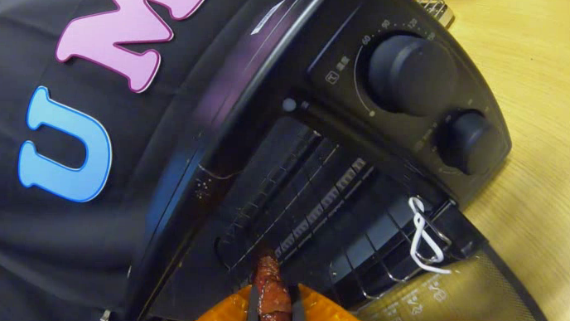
Is the black toaster oven at <264, 118> in front of point <117, 100>, as seen from the camera?
yes
Quick one: depth of point <310, 82>, in centimeters? Number only.
9.1
How far is point <179, 7> from where the picture was taken, in centimeters? Number only.
48.3
How far from the camera would you say point <117, 245> is, in centimeters? Number only.
66.2
camera to point <495, 137> distance pls
(in centimeters) Number only.
10.8
What is the distance between the camera and point <126, 90>, in centimeters? Number only.
53.9
What's the depth to point <417, 284>, in centimeters? Number only.
17.9
